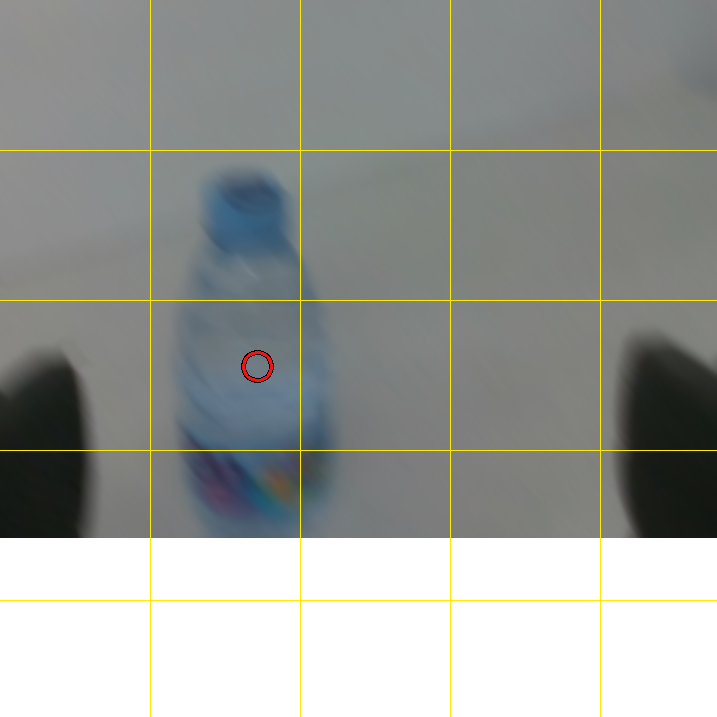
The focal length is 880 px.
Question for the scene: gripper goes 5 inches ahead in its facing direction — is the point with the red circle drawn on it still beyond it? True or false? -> True
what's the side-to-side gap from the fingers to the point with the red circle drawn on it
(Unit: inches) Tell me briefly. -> Around 1.2 inches left.
